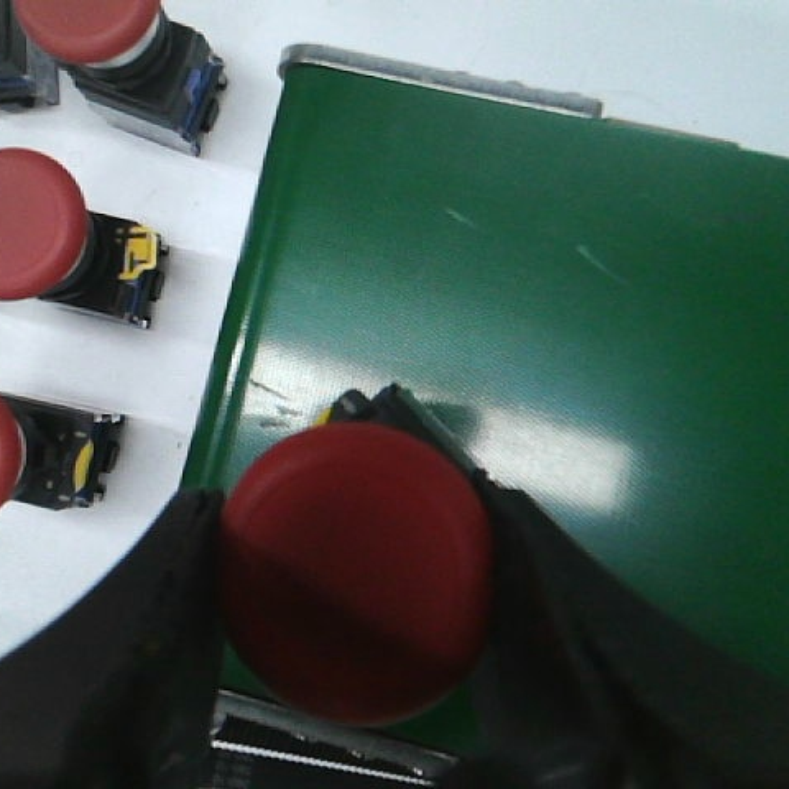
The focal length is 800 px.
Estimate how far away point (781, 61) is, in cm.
26.1
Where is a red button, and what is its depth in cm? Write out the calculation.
Position in the image: (355, 551)
Endpoints: (355, 424), (355, 724)
Span in the image = 724 - 424 = 300 px
True span ~ 3.8 cm
Distance = focal length * true span / span in the image = 800 * 3.8 / 300 = 10.1 cm
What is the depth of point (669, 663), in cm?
7.5
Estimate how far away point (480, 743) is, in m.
0.180
